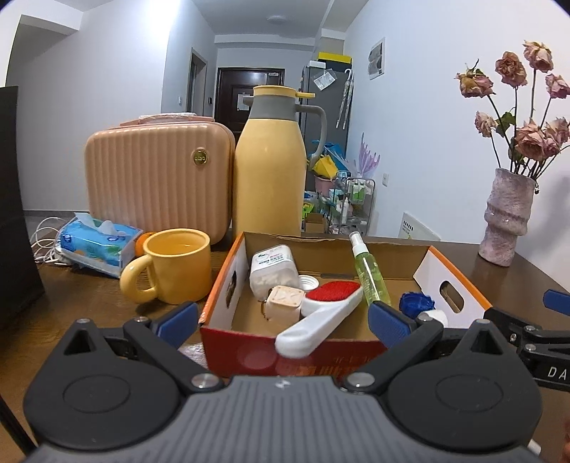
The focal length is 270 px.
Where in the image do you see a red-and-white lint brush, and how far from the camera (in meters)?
(320,316), 0.220 meters

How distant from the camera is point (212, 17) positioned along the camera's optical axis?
2.771 metres

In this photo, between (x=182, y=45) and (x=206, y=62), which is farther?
(x=206, y=62)

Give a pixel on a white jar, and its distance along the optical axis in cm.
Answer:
(272, 265), 36.2 cm

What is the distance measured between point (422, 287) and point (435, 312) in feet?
0.461

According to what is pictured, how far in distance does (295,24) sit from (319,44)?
546 millimetres

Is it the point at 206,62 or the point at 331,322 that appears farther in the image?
the point at 206,62

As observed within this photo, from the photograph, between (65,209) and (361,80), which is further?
(65,209)

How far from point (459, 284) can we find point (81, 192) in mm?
3438

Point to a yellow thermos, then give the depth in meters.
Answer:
[269, 167], 0.447 meters

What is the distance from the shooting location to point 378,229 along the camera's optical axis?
1.920m

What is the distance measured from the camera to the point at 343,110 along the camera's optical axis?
8.944 feet

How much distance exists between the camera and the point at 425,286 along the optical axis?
0.397 meters

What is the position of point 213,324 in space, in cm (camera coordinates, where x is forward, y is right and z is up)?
(23.6, -6.7, -8.1)

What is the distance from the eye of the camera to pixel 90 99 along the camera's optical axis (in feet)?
6.763

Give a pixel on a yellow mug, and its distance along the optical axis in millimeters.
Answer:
[175,268], 315 millimeters

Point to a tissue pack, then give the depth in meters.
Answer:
(96, 242), 0.347 meters

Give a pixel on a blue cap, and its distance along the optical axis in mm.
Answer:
[416, 304], 337 mm

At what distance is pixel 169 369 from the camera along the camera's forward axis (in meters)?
0.062

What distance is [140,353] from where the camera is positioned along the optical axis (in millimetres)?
74

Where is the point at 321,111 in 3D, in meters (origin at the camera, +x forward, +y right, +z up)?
(0.453, 0.069, 0.234)

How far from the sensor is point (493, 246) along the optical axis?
52.7 centimetres

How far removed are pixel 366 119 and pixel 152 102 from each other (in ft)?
6.877
